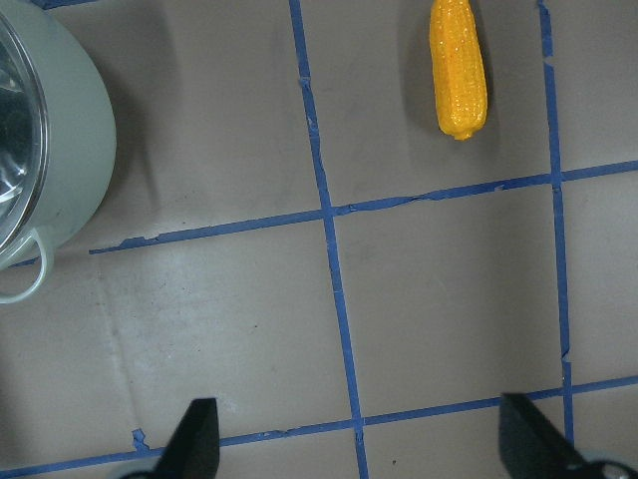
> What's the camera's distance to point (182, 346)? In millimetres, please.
494 millimetres.
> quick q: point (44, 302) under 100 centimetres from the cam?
Yes.
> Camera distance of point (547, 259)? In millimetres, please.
484 millimetres.
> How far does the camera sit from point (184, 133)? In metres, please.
0.454 metres.
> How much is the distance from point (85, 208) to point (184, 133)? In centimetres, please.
11.6 centimetres.
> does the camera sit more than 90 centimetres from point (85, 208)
No.
